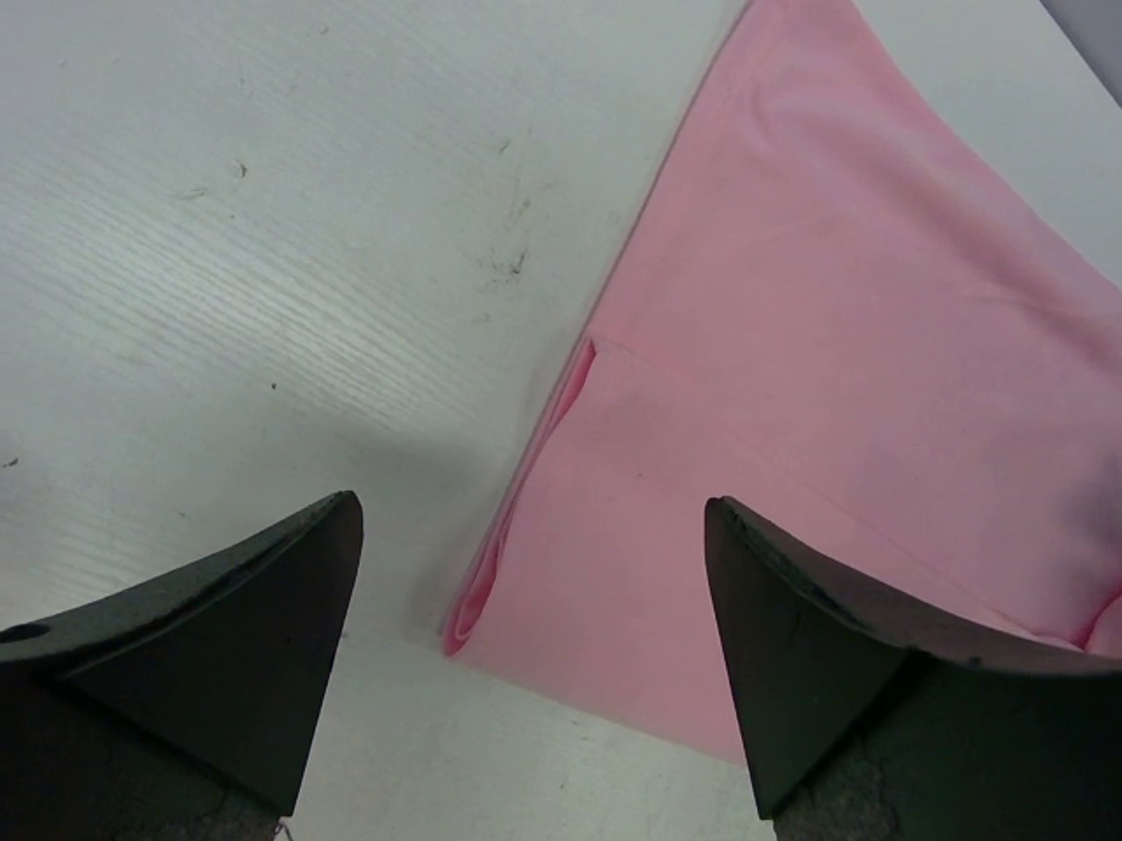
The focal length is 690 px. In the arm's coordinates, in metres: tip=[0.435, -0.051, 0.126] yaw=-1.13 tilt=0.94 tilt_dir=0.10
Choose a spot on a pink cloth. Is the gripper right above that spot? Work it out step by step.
Pink cloth: at (844, 337)
Where the gripper would land: (420, 469)
Error right in the picture ≈ 0.198 m
Error up in the picture ≈ 0.059 m
Picture right, in the arm's axes = (cos(yaw), sin(yaw)) = (cos(-1.13), sin(-1.13)) = (0.427, -0.904)
Picture up, in the arm's axes = (-sin(yaw), cos(yaw)) = (0.904, 0.427)
Move = error right × picture right + error up × picture up = 0.198 × (0.427, -0.904) + 0.059 × (0.904, 0.427) = (0.138, -0.154) m
New position = tip + move = (0.435, -0.051) + (0.138, -0.154) = (0.573, -0.205) m
Distance to move = √(0.138² + (-0.154)²) = 0.207 m
Lined up (within 0.02 m)? 0.207 ≥ 0.02, so no
